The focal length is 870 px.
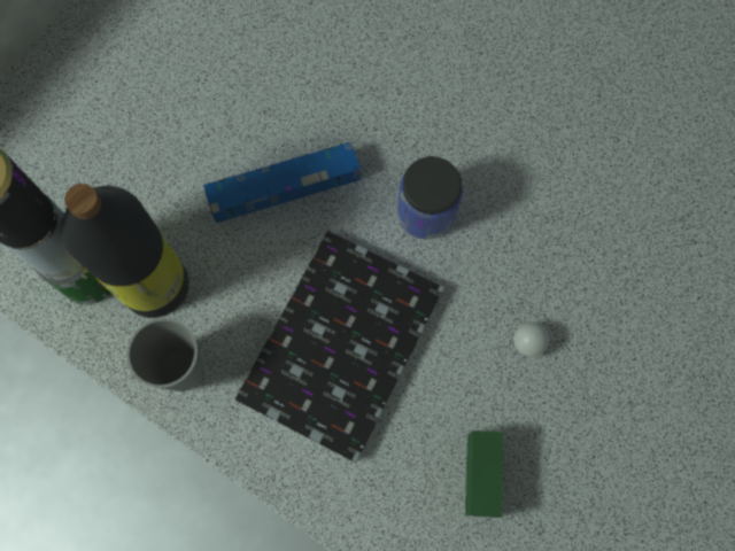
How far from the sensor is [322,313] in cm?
108.5

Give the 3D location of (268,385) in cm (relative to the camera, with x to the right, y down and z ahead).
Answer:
(-12.1, 13.3, 106.1)

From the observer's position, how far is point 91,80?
1.19 meters

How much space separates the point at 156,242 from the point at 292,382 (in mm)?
248

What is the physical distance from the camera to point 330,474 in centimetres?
105.5

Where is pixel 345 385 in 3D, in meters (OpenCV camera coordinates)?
(-0.027, 0.133, 1.062)

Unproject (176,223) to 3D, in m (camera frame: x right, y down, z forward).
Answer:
(-0.250, -0.068, 1.139)

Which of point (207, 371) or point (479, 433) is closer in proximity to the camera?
point (479, 433)

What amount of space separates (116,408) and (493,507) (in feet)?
3.21

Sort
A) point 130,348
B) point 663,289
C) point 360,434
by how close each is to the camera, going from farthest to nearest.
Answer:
point 663,289 → point 360,434 → point 130,348

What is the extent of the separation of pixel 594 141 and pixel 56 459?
1.18m

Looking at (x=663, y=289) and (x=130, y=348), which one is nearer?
(x=130, y=348)

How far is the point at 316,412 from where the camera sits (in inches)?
41.43

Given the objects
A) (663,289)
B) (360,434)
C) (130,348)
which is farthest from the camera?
(663,289)

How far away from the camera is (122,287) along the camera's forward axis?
959 mm

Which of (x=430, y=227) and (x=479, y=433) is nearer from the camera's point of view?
(x=479, y=433)

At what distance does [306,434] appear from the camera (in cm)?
104.5

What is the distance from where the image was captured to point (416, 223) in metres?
1.08

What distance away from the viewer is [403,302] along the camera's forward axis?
109.0 centimetres

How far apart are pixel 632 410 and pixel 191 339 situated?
1.785 ft

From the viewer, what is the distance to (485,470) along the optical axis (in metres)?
1.00

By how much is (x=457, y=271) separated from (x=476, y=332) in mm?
83

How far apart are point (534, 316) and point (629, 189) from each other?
21.9 cm
